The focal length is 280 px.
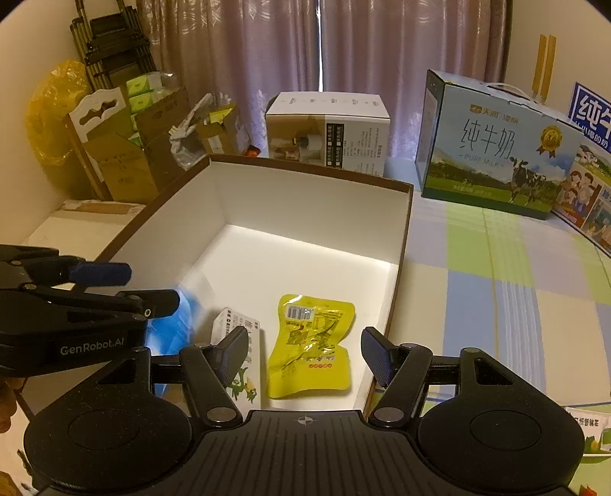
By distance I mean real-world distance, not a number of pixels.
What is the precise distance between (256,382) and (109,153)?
968mm

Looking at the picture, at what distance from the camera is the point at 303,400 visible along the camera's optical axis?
8.99 inches

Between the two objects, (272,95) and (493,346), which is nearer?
(493,346)

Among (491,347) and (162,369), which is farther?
(491,347)

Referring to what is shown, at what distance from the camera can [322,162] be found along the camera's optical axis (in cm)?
40.1

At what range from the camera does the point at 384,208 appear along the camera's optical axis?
27.9 cm

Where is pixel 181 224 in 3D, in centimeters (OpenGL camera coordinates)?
(-13.8, 4.5, -29.9)

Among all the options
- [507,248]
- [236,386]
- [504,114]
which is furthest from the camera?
[507,248]

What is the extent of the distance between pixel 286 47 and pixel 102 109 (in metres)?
0.86

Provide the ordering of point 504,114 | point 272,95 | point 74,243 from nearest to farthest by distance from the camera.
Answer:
point 504,114, point 74,243, point 272,95

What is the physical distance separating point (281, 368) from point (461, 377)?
195 millimetres

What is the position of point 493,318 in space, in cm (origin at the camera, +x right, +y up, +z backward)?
(21.8, -6.2, -27.2)

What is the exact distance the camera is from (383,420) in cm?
5.5

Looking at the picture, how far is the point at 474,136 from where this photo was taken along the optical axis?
32.2cm

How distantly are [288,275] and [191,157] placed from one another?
75.4 centimetres

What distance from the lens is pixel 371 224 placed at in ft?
0.98

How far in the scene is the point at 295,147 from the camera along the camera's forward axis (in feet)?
1.27

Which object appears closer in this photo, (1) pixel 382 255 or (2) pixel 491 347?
(2) pixel 491 347

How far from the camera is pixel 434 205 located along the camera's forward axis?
407 millimetres

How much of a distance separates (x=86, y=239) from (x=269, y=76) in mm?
1081

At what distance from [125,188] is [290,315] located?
94.2cm

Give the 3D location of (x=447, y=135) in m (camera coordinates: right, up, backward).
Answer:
(0.200, 0.180, -0.334)

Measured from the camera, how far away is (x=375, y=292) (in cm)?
30.5
